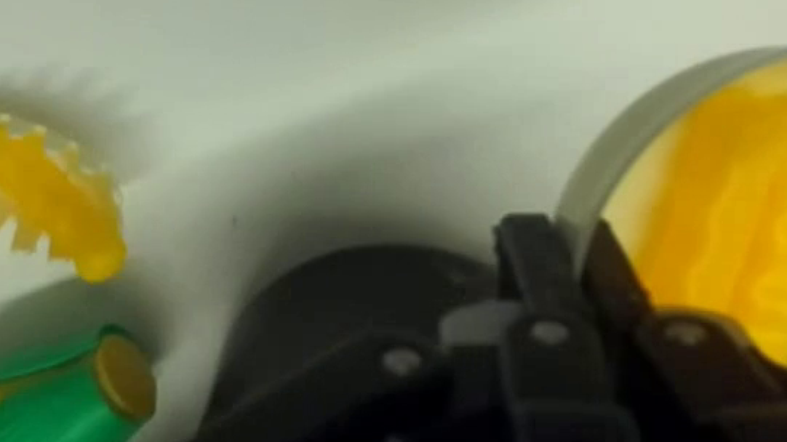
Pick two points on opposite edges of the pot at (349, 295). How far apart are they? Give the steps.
True size ≈ 7.7 cm
Edge pixels: (222, 354), (476, 260)
Size in pixels = √((476 - 222)² + (354 - 260)²) = 271 px
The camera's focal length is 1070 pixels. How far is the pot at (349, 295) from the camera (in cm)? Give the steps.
Distance = focal length × true size / size in pixels = 1070 × 7.7 / 271 = 30.4 cm
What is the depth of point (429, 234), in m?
0.321
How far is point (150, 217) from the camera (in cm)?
31.8
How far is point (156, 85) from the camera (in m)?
0.301
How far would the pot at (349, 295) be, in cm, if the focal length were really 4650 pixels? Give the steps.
Distance = focal length × true size / size in pixels = 4650 × 7.7 / 271 = 132.1 cm
